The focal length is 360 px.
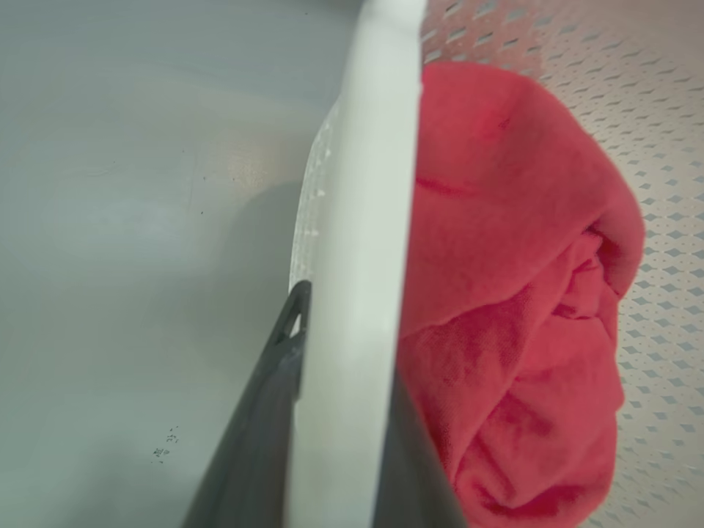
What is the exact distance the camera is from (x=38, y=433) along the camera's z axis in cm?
17.8

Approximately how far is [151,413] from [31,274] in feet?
0.336

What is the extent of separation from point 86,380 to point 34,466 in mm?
62

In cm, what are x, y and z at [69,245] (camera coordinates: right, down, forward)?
(-14.9, -1.0, 17.4)

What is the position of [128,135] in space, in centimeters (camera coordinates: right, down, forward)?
(-11.6, -6.7, 17.7)

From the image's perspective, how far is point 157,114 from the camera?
0.181m

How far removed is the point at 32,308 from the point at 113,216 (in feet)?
0.215

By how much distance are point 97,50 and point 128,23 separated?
0.021 meters

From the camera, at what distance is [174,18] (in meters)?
0.181

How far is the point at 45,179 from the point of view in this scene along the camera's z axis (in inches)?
6.58

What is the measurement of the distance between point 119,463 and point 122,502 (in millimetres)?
29

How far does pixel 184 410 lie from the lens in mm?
207

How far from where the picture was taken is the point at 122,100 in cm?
17.4

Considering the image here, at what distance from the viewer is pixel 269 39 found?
203 mm

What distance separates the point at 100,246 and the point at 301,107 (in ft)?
0.457

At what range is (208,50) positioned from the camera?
0.618 feet

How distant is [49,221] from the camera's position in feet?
0.557

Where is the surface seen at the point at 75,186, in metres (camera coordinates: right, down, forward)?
(-0.142, -0.040, 0.172)
